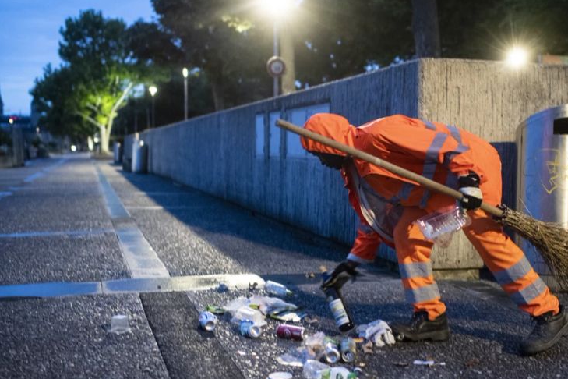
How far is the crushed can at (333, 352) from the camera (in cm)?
414.1
